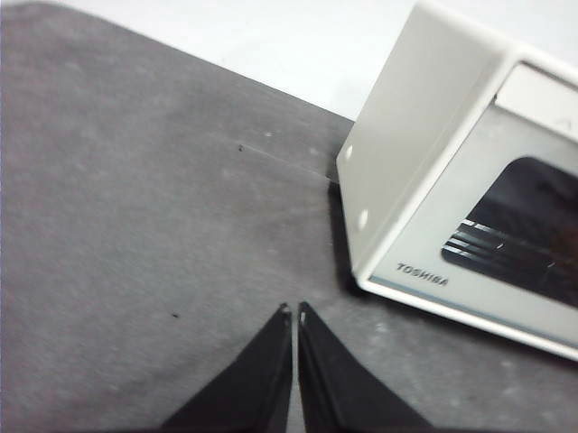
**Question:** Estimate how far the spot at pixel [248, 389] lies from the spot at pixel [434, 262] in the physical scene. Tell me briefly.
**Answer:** They're about 23.4 centimeters apart.

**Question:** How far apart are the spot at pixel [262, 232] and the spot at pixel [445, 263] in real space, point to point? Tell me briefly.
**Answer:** Approximately 15.1 centimeters.

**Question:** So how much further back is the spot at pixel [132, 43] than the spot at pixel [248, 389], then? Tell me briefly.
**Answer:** About 52.3 centimeters further away.

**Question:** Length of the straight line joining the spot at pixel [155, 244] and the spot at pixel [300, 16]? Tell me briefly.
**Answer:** Just about 47.6 centimeters.

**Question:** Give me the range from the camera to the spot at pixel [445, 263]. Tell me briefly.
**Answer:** 28.6 centimeters from the camera.

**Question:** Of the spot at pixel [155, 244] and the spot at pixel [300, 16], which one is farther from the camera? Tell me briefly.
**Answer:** the spot at pixel [300, 16]

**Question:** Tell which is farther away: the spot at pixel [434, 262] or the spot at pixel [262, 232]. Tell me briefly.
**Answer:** The more distant is the spot at pixel [262, 232].

